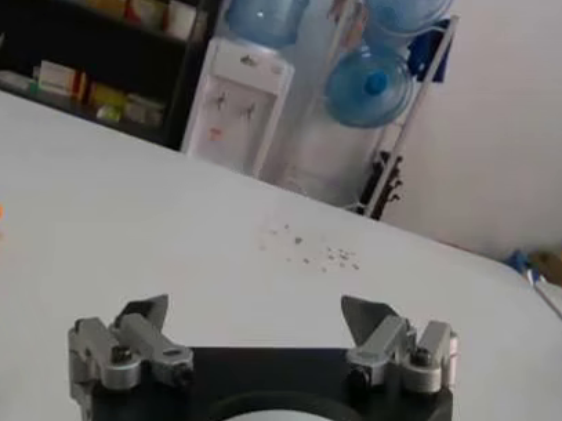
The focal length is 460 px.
3D distance between the surface at (x=442, y=28) and the surface at (x=475, y=83) (m): 0.46
more distant of the surface at (x=352, y=142) / the surface at (x=245, y=283): surface at (x=352, y=142)
how much farther the surface at (x=475, y=83) is than the surface at (x=442, y=28) (m): 0.38
point-to-point distance the surface at (x=245, y=283)–the surface at (x=352, y=142) (m): 1.58
